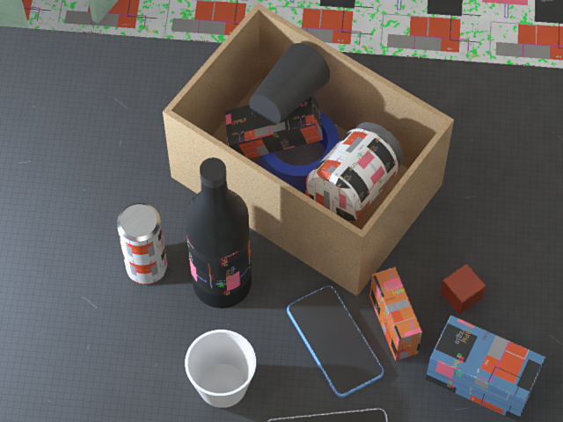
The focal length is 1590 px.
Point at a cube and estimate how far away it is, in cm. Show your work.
Location: (463, 288)
Endpoints: (448, 301), (477, 276)
Size in pixels = sqrt((477 - 448)^2 + (301 - 276)^2) = 38 px
Real size ≈ 4.8 cm
Depth = focal length * real size / size in pixels = 1590 * 4.8 / 38 = 200.8 cm
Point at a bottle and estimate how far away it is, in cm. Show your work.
Location: (218, 239)
Endpoints: (186, 234), (249, 231)
Size in pixels = sqrt((249 - 186)^2 + (234 - 231)^2) = 63 px
Real size ≈ 7.4 cm
Depth = focal length * real size / size in pixels = 1590 * 7.4 / 63 = 186.8 cm
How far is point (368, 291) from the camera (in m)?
2.042
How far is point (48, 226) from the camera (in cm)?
208.5
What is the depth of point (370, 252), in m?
1.968
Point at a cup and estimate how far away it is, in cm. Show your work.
Location: (221, 367)
Endpoints: (203, 398), (235, 333)
Size in pixels = sqrt((235 - 203)^2 + (398 - 333)^2) = 72 px
Real size ≈ 8.8 cm
Depth = focal length * real size / size in pixels = 1590 * 8.8 / 72 = 194.3 cm
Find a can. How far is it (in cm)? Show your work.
Location: (142, 243)
Endpoints: (122, 247), (163, 239)
Size in pixels = sqrt((163 - 122)^2 + (247 - 239)^2) = 42 px
Real size ≈ 5.1 cm
Depth = focal length * real size / size in pixels = 1590 * 5.1 / 42 = 193.1 cm
